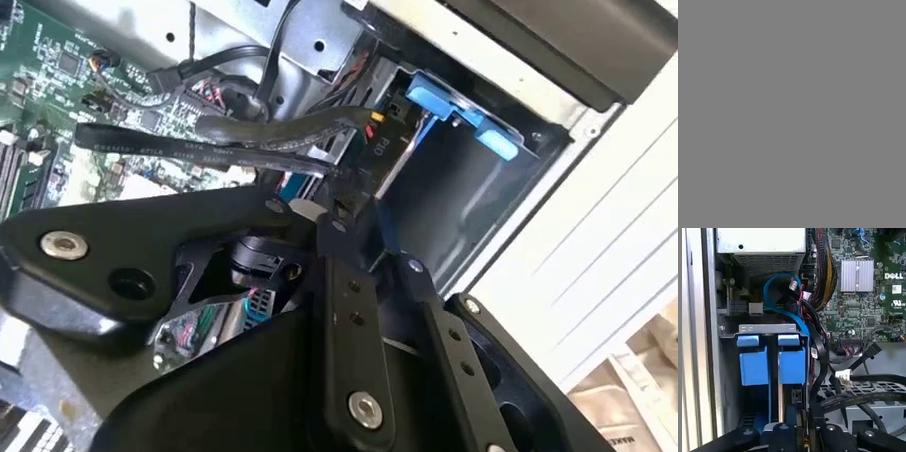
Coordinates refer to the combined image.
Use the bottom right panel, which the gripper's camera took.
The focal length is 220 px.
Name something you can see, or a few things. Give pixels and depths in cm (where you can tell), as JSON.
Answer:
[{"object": "white plug", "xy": [843, 374]}, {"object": "grey sheet-metal cage", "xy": [768, 327], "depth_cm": 17.0}, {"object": "blue cable", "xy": [766, 295]}, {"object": "disk", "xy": [792, 365], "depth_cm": 17.4}]

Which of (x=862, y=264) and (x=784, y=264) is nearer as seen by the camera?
(x=784, y=264)

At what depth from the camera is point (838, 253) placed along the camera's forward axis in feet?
0.986

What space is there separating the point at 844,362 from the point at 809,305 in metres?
0.128

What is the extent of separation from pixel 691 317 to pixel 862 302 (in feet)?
0.793

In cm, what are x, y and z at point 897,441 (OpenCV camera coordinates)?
(4.5, 4.4, 9.6)

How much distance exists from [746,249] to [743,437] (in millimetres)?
121

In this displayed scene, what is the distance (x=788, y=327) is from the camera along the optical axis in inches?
6.77

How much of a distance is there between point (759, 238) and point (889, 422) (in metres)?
0.229

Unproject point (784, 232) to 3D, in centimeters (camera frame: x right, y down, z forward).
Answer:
(-0.6, -7.4, 15.4)

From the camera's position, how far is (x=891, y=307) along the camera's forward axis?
315 millimetres

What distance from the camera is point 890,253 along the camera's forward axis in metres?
0.305

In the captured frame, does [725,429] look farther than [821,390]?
No

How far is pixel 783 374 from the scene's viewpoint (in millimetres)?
175

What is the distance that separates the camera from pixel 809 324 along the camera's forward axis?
0.756 ft

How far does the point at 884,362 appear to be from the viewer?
1.105 feet

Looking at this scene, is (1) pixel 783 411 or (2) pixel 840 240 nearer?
(1) pixel 783 411

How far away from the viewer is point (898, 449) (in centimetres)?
8.9
